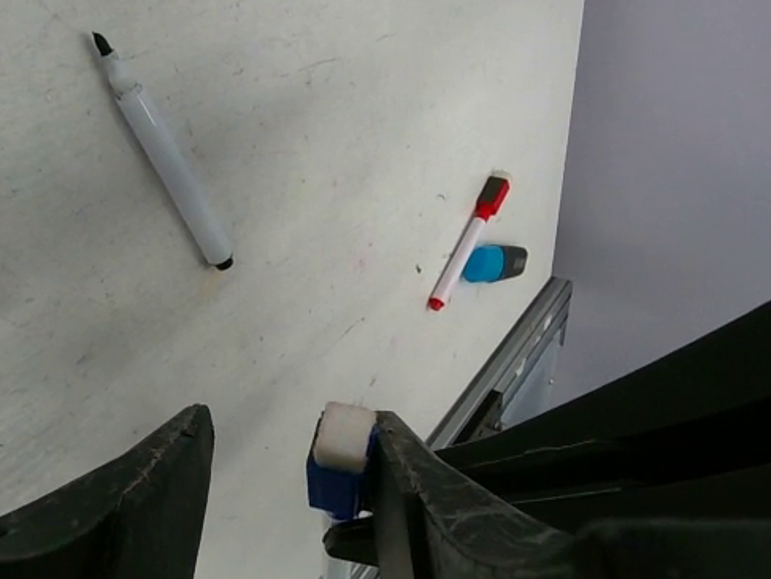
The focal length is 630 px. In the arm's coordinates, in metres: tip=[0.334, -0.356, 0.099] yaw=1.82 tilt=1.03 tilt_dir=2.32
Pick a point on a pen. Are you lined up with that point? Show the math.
Pen: pixel (137, 105)
Where the gripper would land if it went straight down: (73, 340)
Gap right in the image ≈ 0.029 m
Gap up in the image ≈ 0.066 m
Image right, in the arm's axes = (cos(yaw), sin(yaw)) = (cos(1.82), sin(1.82)) = (-0.247, 0.969)
Image up, in the arm's axes = (-sin(yaw), cos(yaw)) = (-0.969, -0.247)
Move = gap right × image right + gap up × image up = 0.029 × (-0.247, 0.969) + 0.066 × (-0.969, -0.247) = (-0.071, 0.012) m
New position = tip + move = (0.334, -0.356) + (-0.071, 0.012) = (0.263, -0.344) m
Distance to move = √((-0.071)² + 0.012²) = 0.072 m
Lined up (within 0.02 m)? 0.072 ≥ 0.02, so no
